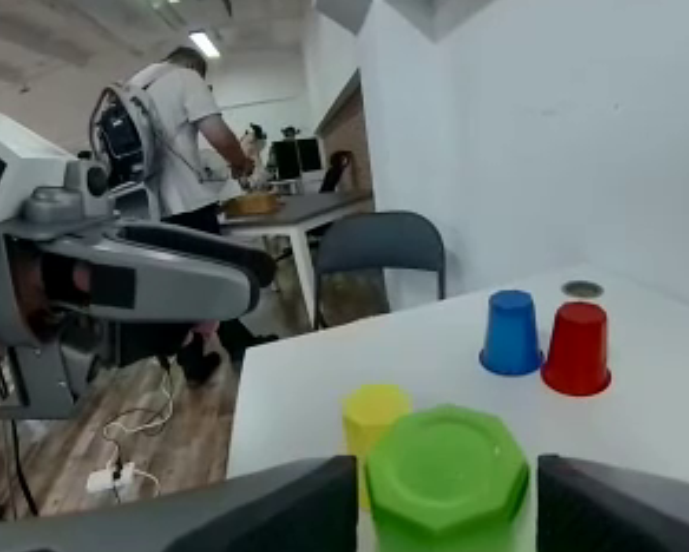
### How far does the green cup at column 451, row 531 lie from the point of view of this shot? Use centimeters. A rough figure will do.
~8 cm

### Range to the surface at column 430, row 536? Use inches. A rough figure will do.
~3 in

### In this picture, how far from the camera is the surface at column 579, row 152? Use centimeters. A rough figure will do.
~53 cm

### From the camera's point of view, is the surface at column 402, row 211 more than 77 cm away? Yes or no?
yes

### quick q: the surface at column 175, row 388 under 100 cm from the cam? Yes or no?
no

